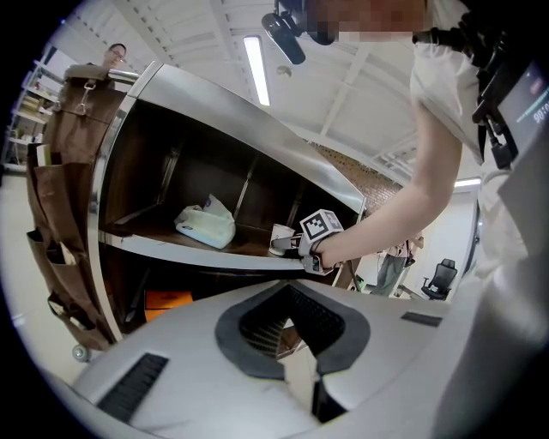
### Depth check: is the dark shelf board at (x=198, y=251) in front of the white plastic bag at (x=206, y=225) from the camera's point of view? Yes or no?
yes

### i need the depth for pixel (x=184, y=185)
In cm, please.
approx. 48.2 centimetres

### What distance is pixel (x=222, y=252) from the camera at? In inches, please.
approx. 10.8 inches

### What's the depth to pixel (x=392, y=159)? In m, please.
approx. 1.780 metres

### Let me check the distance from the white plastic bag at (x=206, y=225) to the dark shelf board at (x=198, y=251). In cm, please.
approx. 8.3 centimetres

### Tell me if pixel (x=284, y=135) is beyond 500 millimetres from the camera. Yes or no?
no

